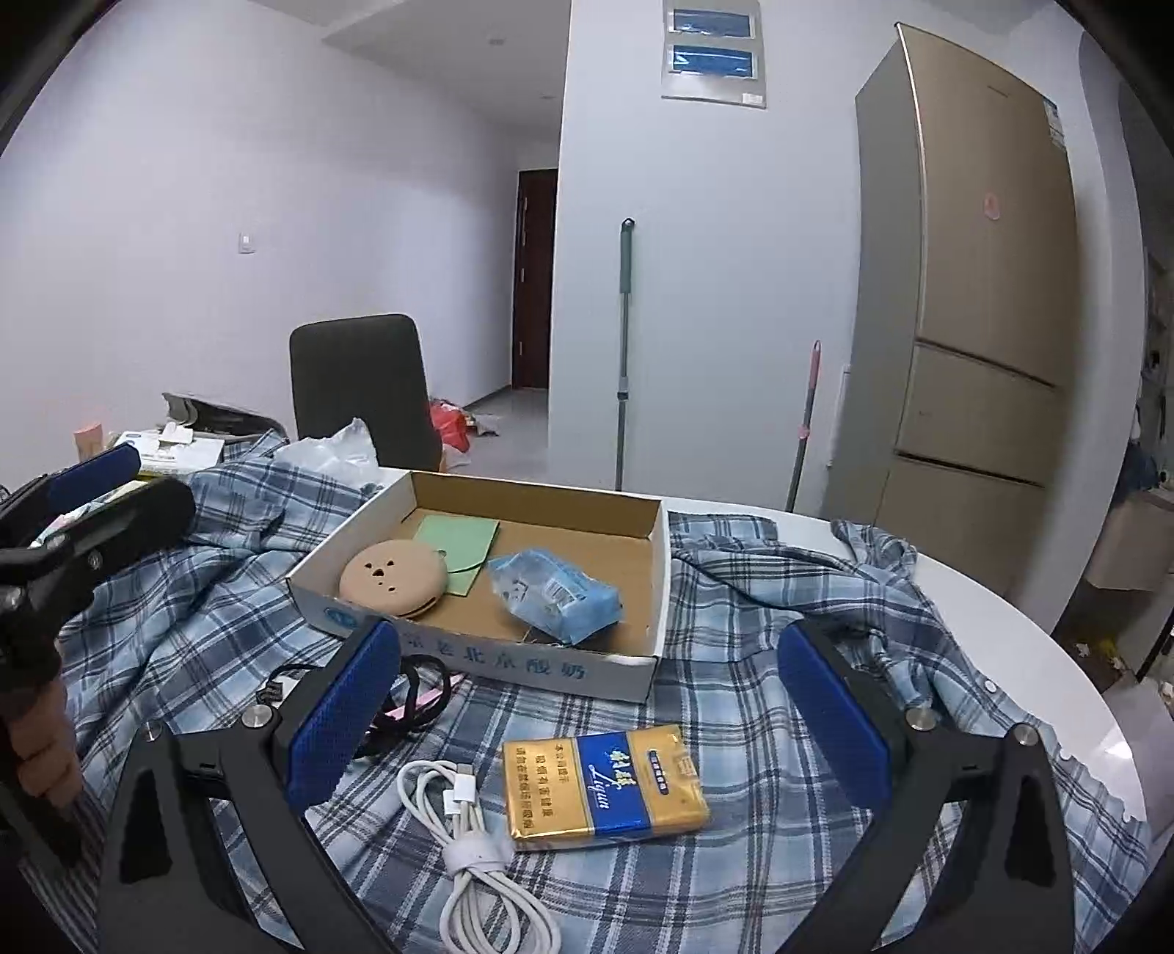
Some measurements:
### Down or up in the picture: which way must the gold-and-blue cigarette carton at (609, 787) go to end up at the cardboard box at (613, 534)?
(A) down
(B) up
B

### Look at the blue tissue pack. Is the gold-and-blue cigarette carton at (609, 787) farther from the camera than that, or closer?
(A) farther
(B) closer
B

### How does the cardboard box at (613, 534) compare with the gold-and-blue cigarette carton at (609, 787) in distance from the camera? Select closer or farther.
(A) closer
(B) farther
B

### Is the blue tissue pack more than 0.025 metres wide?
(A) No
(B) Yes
B

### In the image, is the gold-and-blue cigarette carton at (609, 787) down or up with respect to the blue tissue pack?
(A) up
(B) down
B

